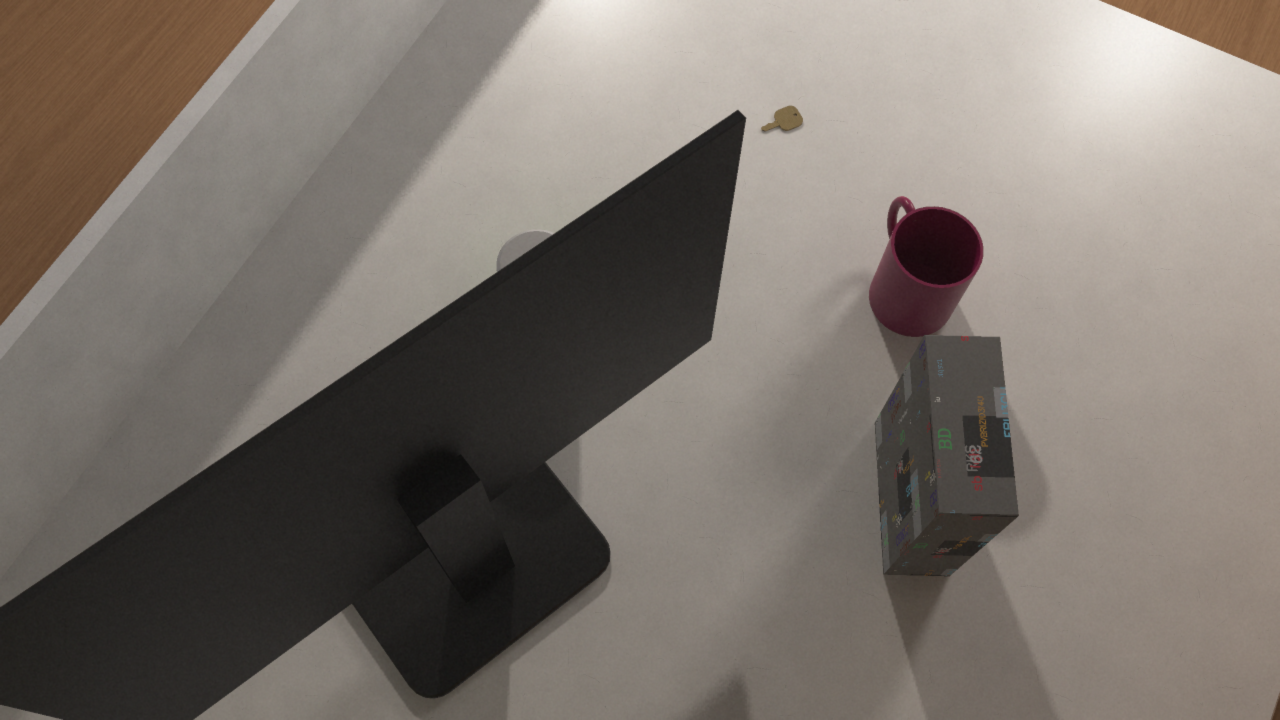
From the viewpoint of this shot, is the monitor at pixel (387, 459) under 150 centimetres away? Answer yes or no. yes
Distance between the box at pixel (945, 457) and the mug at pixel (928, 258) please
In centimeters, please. 34.5
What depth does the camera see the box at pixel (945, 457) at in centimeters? 91.2
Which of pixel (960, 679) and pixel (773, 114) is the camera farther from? pixel (773, 114)
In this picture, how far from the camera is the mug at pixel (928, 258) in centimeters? 120.0
